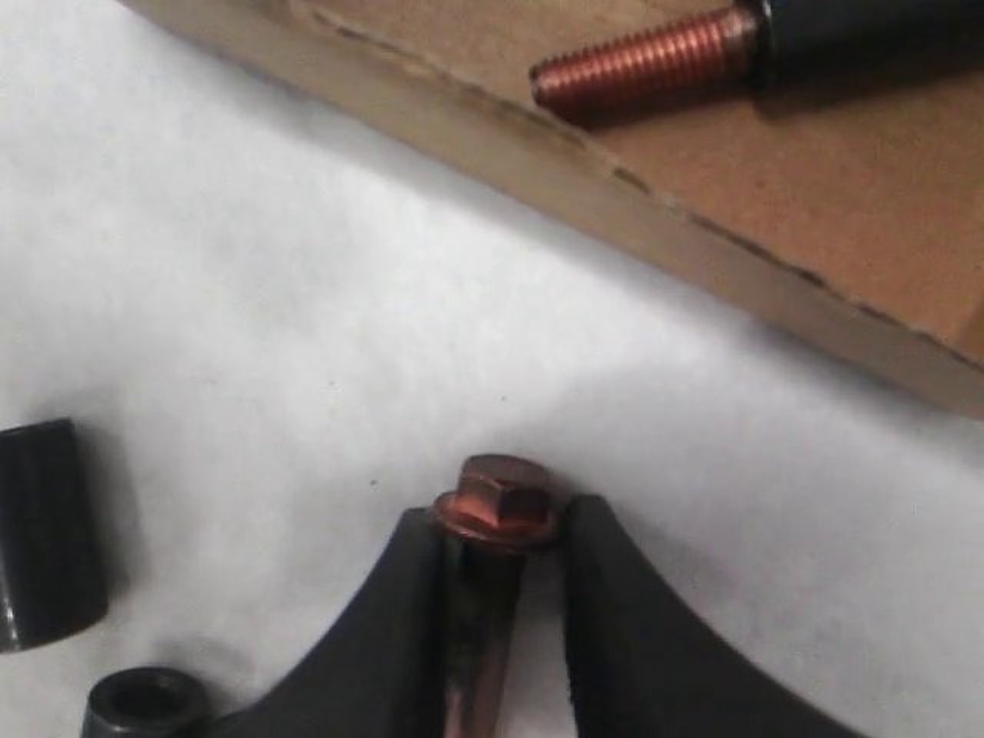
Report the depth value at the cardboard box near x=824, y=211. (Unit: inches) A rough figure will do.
4 inches.

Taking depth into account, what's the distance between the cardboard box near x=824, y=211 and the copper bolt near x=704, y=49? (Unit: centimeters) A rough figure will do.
It's about 3 centimeters.

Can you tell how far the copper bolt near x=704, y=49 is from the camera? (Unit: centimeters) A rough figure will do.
Looks like 10 centimeters.

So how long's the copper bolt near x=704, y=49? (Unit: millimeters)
Approximately 31 millimeters.

